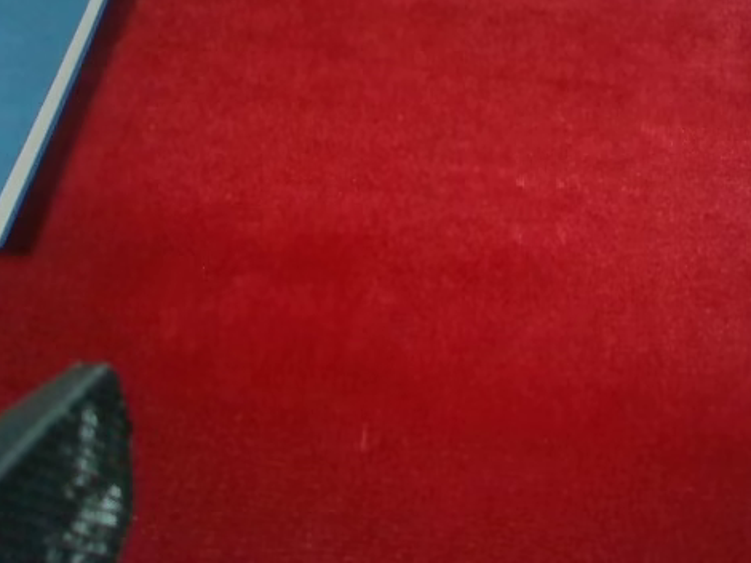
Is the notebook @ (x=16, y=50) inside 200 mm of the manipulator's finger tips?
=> no
